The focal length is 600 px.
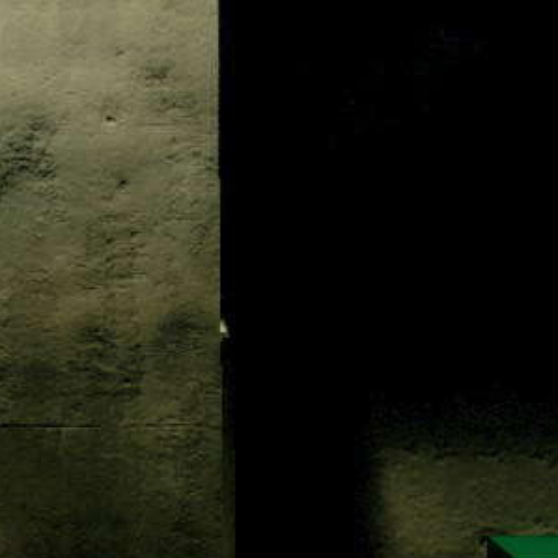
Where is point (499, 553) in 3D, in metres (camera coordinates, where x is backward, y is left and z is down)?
(-2.51, -0.85, 1.11)

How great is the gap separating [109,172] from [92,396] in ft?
2.79

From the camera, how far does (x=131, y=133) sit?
7.25ft

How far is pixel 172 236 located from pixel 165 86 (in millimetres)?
548

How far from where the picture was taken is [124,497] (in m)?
2.17

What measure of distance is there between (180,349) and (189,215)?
51 centimetres

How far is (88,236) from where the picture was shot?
218 centimetres

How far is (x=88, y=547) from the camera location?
2149 mm

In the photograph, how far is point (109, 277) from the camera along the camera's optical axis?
2186mm

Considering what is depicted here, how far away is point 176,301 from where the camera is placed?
222cm

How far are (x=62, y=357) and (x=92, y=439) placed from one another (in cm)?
34

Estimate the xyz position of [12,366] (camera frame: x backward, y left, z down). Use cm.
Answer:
(-212, 103, 34)

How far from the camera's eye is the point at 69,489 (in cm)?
214

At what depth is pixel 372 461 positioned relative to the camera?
2.54 meters

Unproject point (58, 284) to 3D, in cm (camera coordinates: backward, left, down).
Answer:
(-215, 85, 3)

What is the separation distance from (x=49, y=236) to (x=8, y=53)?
0.69 meters

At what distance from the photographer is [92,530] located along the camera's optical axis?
84.7 inches
